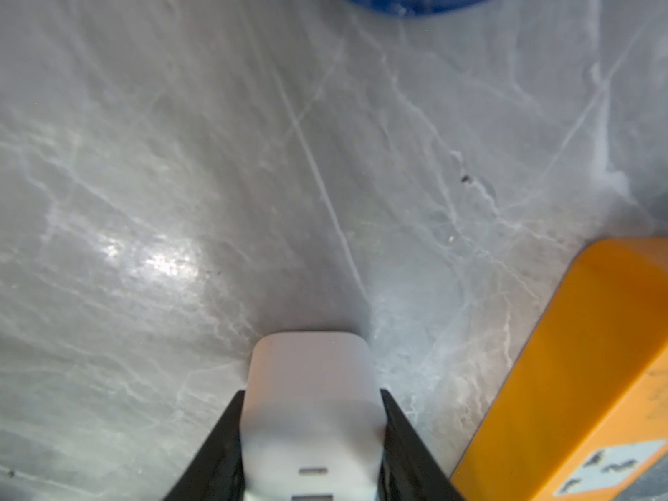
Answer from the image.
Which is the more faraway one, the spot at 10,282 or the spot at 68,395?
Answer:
spot at 68,395
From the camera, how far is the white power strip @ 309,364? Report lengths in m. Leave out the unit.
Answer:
0.082
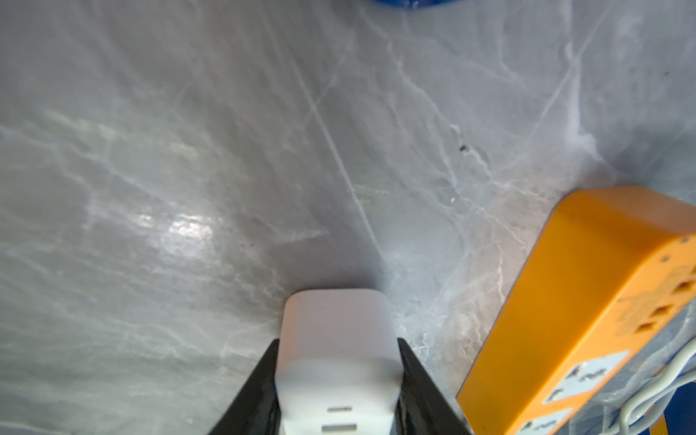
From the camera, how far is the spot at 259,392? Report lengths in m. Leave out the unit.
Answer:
0.067
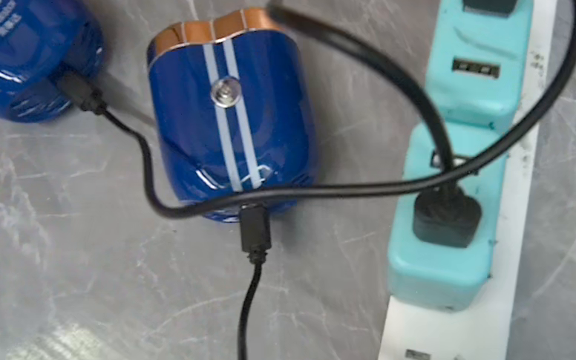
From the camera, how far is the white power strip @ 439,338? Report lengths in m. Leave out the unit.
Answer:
0.155
